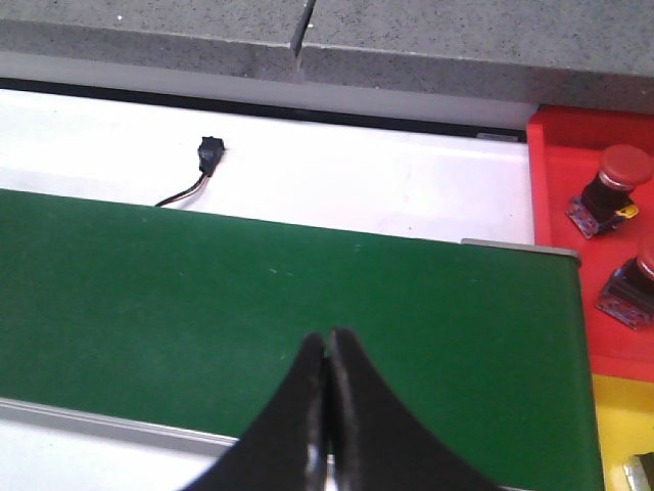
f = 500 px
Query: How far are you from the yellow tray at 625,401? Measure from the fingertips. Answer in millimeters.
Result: 311
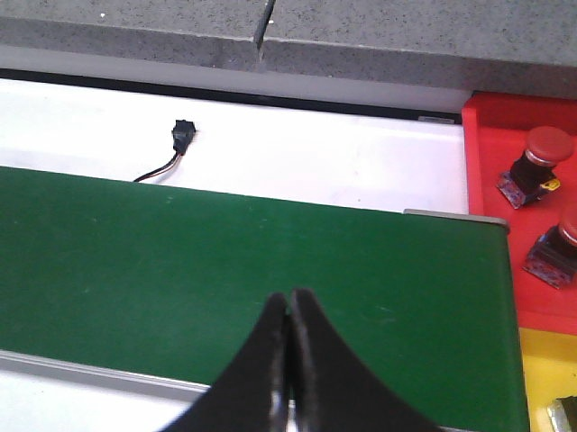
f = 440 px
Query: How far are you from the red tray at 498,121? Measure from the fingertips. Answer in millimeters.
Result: 434
